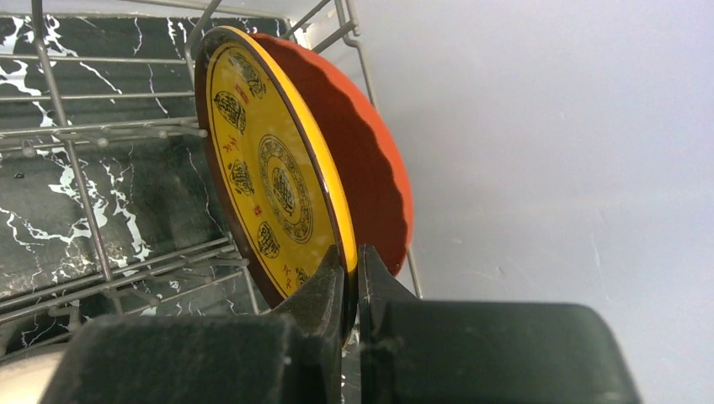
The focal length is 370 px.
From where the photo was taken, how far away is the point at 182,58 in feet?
1.04

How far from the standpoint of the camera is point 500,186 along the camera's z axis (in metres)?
0.31

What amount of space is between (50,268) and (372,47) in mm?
332

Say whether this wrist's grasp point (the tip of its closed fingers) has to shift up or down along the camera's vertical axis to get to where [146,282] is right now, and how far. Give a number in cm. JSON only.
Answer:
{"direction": "down", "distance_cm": 4.0}

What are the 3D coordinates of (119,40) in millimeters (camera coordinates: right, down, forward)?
(-190, -132, 289)

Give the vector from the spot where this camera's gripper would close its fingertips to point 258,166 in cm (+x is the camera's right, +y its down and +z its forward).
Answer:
(-5.0, -4.0, 4.0)

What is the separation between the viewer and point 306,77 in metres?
0.17

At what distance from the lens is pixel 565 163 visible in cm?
27.0

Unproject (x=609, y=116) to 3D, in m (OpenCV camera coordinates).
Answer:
(0.169, -0.060, 0.242)

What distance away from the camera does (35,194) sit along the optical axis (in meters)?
0.24

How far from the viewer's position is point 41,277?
241 mm

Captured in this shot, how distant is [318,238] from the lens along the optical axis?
16.5 cm

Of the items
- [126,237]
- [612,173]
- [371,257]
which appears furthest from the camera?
[126,237]

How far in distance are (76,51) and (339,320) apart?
31.2cm

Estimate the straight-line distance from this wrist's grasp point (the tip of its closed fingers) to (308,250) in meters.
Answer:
0.04

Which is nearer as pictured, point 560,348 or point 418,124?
point 560,348

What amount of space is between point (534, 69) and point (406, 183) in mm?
169

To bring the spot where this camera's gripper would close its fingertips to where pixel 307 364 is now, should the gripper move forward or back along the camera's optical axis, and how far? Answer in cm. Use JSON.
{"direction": "back", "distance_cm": 10.1}

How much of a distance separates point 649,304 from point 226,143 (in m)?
0.30

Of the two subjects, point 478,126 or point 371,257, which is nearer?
point 371,257

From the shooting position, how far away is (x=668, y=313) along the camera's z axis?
0.25m

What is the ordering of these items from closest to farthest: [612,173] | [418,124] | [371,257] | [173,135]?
1. [371,257]
2. [612,173]
3. [173,135]
4. [418,124]

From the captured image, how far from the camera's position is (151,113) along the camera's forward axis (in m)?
0.30

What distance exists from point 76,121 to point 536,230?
14.36 inches

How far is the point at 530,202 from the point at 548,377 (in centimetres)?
29.6

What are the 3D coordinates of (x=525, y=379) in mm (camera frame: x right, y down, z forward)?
(14, 14, 30)
